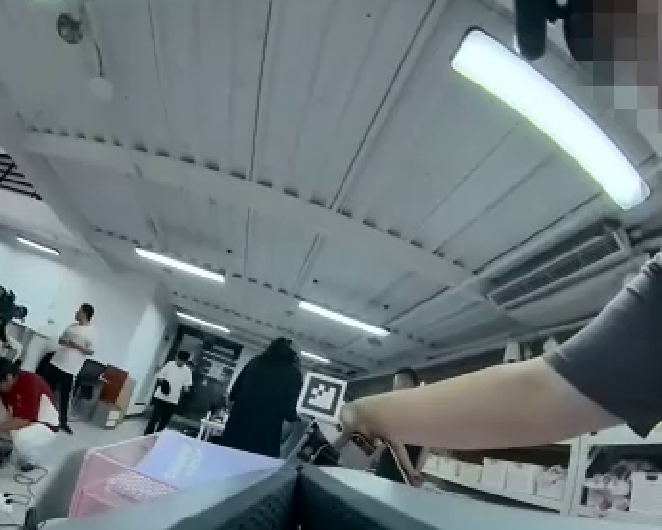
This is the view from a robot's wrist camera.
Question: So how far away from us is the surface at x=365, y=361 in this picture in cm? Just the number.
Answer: 482

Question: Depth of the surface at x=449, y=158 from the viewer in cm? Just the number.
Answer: 186

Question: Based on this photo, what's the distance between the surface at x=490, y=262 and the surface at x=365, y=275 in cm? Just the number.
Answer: 131

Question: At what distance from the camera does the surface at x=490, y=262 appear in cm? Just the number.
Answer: 257

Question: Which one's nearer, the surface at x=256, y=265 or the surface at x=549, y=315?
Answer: surface at x=549, y=315

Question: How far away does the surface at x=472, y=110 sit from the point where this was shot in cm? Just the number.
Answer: 155

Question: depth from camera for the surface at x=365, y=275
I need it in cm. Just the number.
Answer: 329

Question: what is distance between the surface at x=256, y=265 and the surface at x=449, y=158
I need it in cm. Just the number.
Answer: 263

